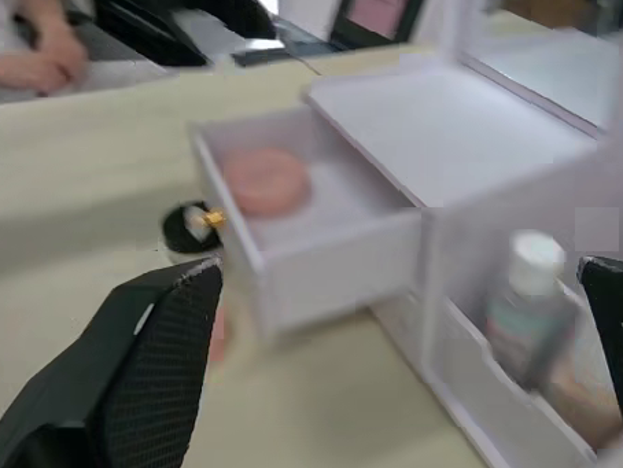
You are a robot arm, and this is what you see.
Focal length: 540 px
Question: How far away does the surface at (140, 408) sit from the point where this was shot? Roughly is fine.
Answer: 3 in.

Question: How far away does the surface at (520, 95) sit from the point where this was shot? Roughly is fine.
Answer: 13 in.

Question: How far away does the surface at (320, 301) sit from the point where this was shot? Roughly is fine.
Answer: 10 in.

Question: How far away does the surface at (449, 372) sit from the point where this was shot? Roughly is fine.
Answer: 11 in.

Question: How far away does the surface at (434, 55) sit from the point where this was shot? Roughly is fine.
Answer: 15 in.

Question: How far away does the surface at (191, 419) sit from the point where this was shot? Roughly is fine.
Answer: 3 in.

